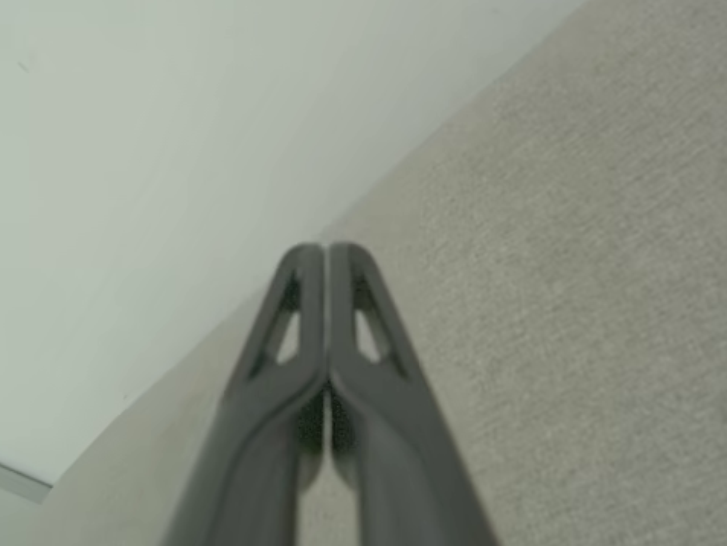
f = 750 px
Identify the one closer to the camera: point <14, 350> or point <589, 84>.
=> point <589, 84>
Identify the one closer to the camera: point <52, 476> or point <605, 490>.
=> point <605, 490>
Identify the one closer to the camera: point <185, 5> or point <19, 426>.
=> point <185, 5>
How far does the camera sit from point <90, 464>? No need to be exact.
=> 73 cm
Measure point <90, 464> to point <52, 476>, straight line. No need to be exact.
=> 43 cm
